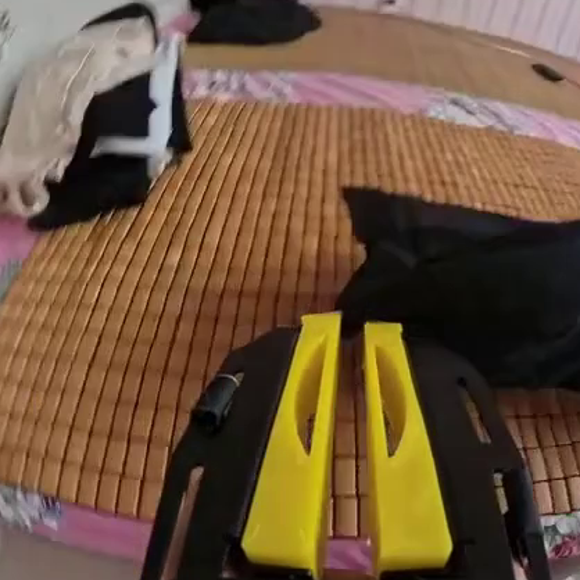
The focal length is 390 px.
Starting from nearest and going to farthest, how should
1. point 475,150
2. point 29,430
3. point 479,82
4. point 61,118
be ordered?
point 29,430 < point 61,118 < point 475,150 < point 479,82

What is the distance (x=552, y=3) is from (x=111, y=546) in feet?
8.66

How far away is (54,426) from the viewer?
426 millimetres

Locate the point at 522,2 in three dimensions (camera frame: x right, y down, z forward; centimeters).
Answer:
(113.7, -156.0, 149.2)

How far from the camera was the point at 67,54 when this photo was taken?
1.922ft

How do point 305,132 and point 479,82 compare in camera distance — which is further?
point 479,82

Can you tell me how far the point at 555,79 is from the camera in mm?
1301

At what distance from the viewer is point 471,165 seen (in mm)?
790

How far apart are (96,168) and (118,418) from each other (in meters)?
0.43

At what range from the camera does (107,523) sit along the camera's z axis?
0.37 metres

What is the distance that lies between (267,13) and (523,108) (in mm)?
1042

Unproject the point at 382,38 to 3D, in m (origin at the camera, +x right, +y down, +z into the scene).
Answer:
(0.335, -1.034, 1.382)

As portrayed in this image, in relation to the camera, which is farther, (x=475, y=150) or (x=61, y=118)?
(x=475, y=150)

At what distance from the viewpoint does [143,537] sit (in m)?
0.36

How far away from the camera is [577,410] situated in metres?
0.41

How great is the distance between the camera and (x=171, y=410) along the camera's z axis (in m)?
0.45

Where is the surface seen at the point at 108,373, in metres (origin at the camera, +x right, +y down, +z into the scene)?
(-0.236, 0.103, 0.474)

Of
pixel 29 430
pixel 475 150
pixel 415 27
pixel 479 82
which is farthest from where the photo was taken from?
pixel 415 27

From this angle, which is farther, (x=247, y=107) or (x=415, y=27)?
(x=415, y=27)

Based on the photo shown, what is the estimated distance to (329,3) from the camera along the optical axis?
1713 millimetres

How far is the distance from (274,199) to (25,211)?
46.1 cm

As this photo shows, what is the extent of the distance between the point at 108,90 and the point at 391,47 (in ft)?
3.81

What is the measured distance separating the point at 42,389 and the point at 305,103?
0.85 metres
